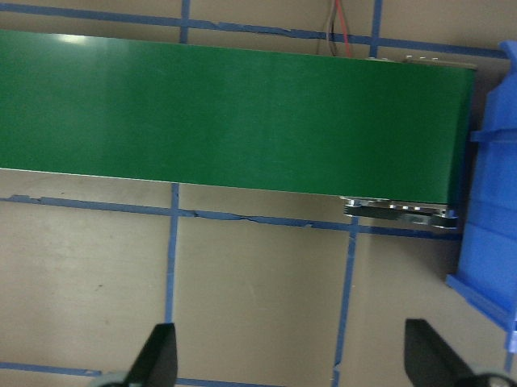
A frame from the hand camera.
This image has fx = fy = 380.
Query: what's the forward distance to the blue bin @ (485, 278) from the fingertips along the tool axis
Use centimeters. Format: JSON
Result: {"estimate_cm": 27.1}
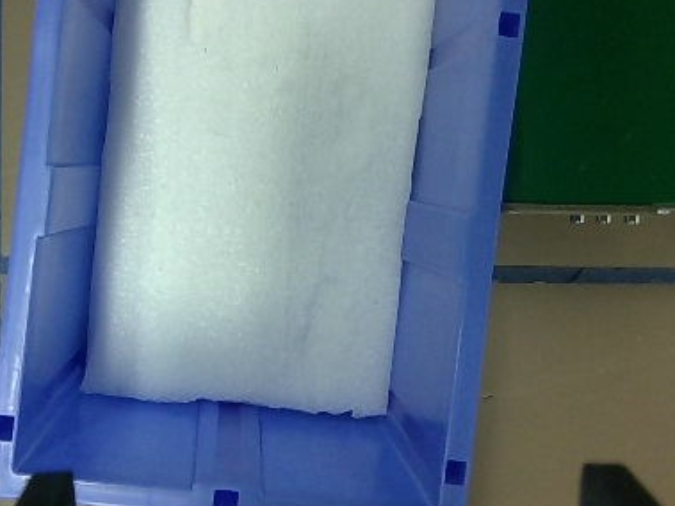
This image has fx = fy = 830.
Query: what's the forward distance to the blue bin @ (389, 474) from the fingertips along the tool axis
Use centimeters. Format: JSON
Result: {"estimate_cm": 21.7}
